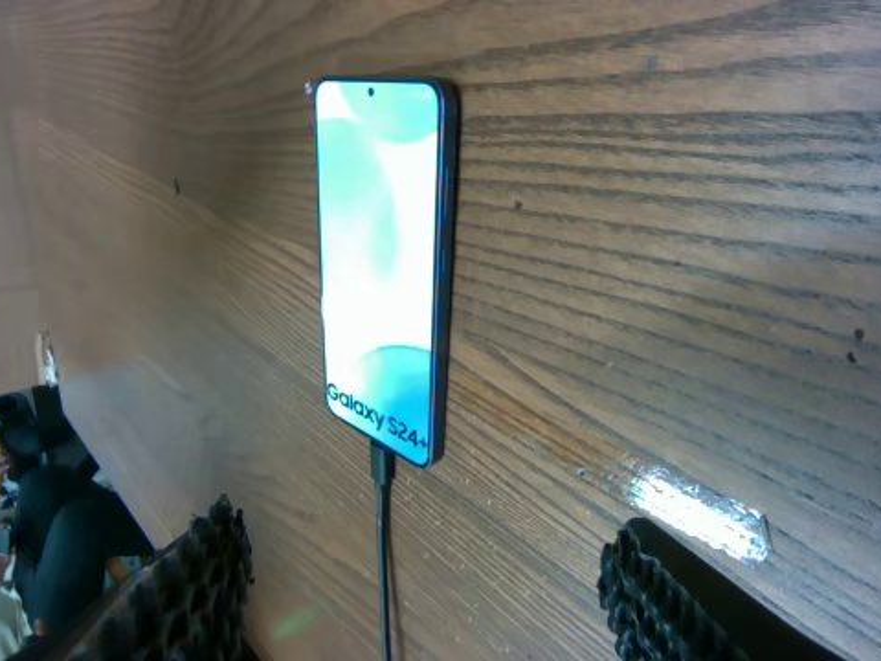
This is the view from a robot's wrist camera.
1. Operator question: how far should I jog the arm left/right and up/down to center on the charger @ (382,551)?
It needs 3 cm left and 16 cm down.
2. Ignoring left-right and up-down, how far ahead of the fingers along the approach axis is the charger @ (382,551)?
16 cm forward.
